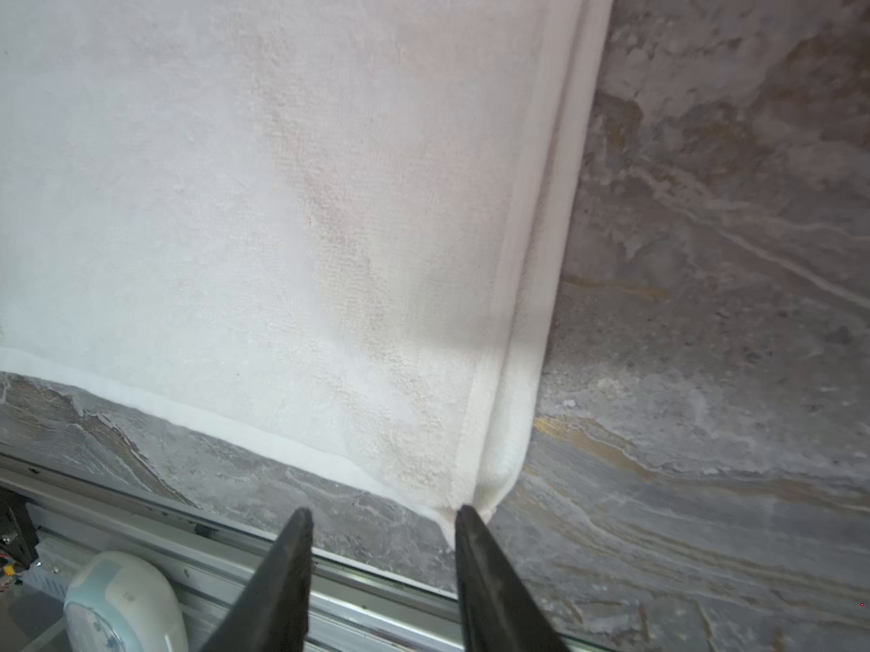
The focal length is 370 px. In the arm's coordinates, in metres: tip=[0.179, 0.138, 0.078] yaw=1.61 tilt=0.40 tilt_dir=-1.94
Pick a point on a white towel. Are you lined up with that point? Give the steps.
White towel: pixel (250, 200)
Spot straight below the gripper: (437, 399)
Gap right in the image ≈ -0.080 m
Gap up in the image ≈ 0.074 m
Image right, in the arm's axes = (cos(yaw), sin(yaw)) = (cos(1.61), sin(1.61)) = (-0.039, 0.999)
Image up, in the arm's axes = (-sin(yaw), cos(yaw)) = (-0.999, -0.039)
Move = gap right * image right + gap up * image up = -0.080 * (-0.039, 0.999) + 0.074 * (-0.999, -0.039) = (-0.071, -0.083) m
New position = tip + move = (0.179, 0.138) + (-0.071, -0.083) = (0.108, 0.055) m
Length of the move = sqrt((-0.071)^2 + (-0.083)^2) = 0.109 m
Lined up (within 0.02 m)? 0.109 >= 0.02, so no
